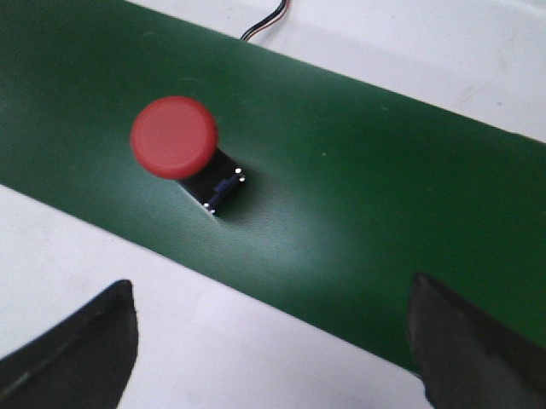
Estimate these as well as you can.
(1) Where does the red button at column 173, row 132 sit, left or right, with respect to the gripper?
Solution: left
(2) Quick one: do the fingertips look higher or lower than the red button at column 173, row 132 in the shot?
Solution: lower
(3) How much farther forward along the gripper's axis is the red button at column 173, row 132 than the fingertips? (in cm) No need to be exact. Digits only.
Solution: 7
